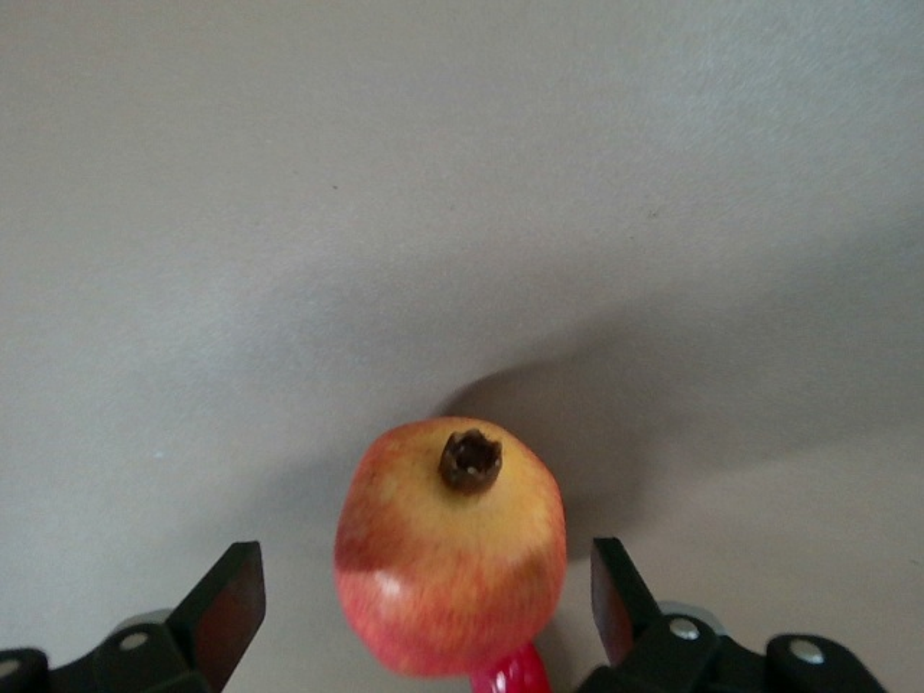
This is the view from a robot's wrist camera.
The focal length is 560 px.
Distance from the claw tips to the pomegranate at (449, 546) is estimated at 0.6 in.
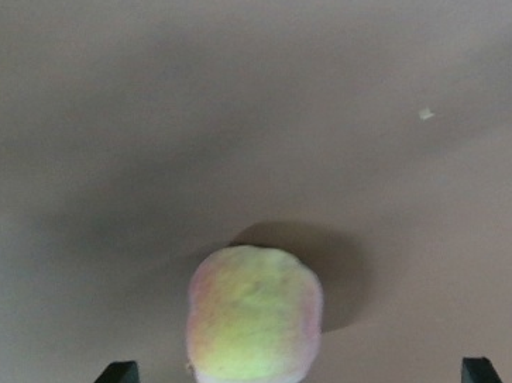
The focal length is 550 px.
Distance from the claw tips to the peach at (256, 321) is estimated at 4.3 in.
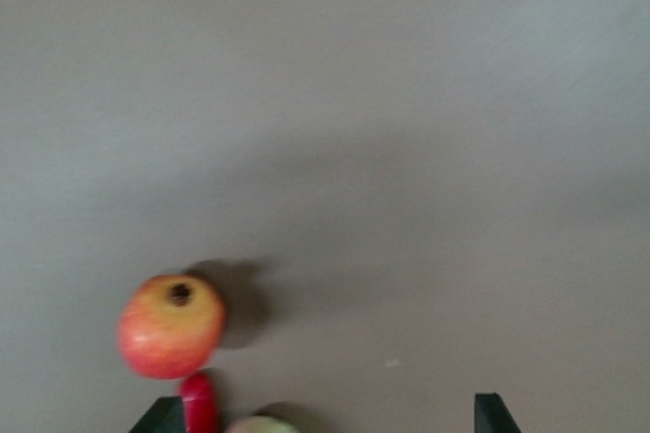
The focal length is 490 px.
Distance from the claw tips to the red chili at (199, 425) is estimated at 11.9 in.
